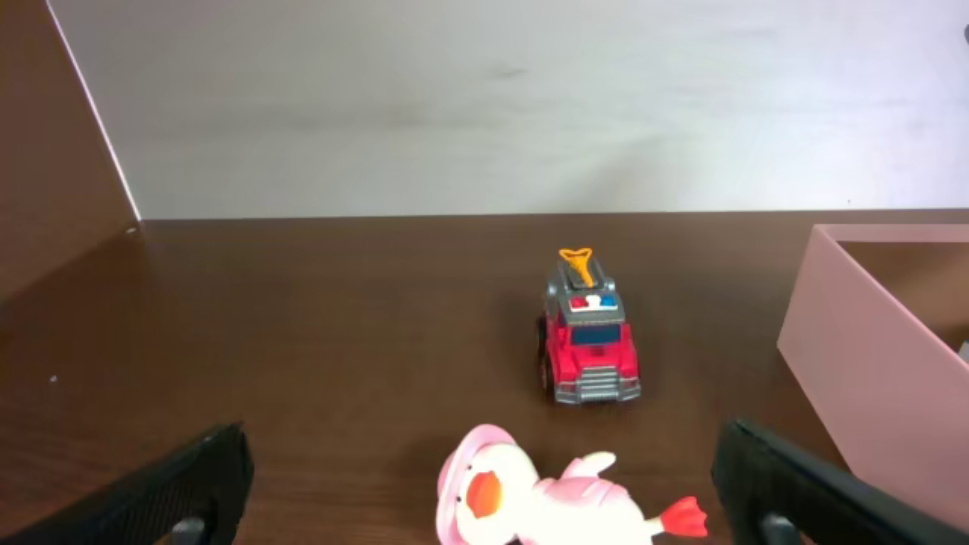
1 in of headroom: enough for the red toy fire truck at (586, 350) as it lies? nope
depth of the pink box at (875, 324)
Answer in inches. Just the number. 10.3
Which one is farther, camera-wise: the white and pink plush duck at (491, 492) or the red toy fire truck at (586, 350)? red toy fire truck
